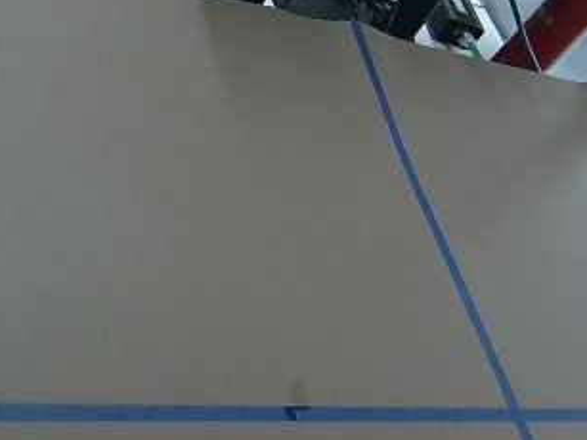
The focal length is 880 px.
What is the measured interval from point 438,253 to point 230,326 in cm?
22.1

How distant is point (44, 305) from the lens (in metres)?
0.492

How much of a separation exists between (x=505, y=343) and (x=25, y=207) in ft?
1.213

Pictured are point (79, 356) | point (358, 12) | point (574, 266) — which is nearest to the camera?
point (79, 356)

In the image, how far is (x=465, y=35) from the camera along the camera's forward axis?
44.79 inches

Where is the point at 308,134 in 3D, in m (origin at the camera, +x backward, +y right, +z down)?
(-0.719, 0.012, -0.068)

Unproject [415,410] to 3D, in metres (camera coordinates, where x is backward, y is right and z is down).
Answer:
(-0.593, 0.079, 0.125)

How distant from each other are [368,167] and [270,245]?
0.150 metres

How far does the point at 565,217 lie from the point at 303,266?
1.048ft

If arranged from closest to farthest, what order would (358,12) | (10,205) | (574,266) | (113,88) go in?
(10,205) < (113,88) < (574,266) < (358,12)

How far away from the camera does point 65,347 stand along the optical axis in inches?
19.01

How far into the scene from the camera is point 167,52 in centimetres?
69.1

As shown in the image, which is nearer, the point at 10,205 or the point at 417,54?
the point at 10,205

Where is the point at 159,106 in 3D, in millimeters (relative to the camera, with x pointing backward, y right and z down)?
(-649, -99, -85)

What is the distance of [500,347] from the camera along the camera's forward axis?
67.6cm

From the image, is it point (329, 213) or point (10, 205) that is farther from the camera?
point (329, 213)

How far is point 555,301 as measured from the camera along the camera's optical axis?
74.7cm

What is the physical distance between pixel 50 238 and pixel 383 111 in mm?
367

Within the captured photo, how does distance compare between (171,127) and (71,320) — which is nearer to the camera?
(71,320)

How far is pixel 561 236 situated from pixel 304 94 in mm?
261

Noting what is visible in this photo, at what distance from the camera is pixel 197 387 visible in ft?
1.684

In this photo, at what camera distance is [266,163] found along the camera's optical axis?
67.1 cm

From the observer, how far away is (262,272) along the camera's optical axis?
598 mm
